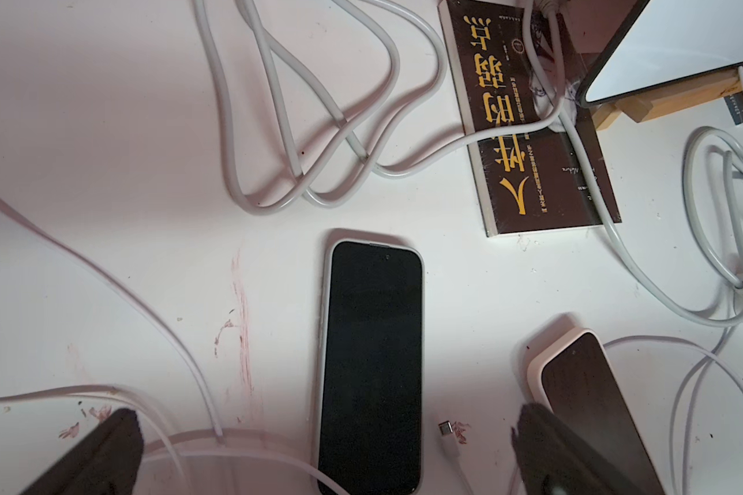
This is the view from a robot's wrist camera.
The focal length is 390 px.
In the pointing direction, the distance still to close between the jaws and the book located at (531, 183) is 241 mm.
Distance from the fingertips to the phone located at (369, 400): 170 mm.
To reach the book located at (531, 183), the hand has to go right.
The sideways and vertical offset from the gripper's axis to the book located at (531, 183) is 173 mm right and 48 mm down.
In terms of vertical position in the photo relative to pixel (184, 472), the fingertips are further up.
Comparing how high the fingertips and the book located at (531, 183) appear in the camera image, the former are lower.
